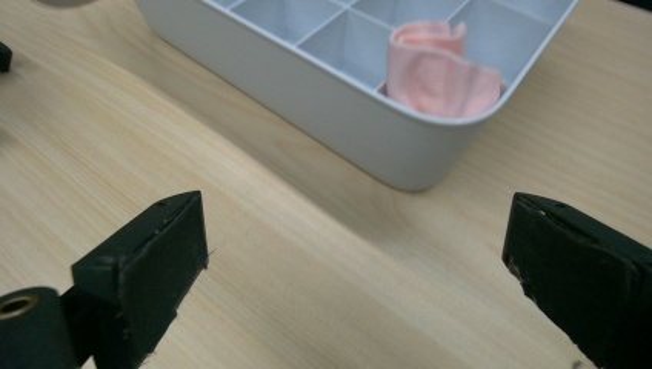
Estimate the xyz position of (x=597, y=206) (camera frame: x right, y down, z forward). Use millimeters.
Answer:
(184, 15, 224)

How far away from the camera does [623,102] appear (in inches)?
10.85

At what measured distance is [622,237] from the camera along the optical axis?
2.58 inches

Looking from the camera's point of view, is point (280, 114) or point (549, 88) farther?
point (549, 88)

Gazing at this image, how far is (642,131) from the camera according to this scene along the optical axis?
0.260m

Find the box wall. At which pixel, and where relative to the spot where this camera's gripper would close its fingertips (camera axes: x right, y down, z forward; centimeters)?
(331, 105), offset (-0.5, -5.3, 8.4)

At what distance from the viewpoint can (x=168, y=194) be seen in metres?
0.220

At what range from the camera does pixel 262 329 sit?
18.0cm

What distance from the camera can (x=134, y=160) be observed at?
0.232 m

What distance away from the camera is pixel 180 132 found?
0.805 ft

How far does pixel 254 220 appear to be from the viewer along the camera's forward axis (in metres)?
0.212

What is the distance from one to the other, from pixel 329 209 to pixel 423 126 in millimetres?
83

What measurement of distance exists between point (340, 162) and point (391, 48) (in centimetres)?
8.1

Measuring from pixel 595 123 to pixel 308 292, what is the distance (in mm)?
260

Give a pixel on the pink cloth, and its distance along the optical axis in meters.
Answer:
[440, 71], 0.205 meters

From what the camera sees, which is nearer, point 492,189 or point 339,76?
point 339,76

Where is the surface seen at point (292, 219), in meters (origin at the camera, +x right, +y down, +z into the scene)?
(-0.021, 0.022, 0.213)

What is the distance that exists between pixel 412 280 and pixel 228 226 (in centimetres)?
11.7
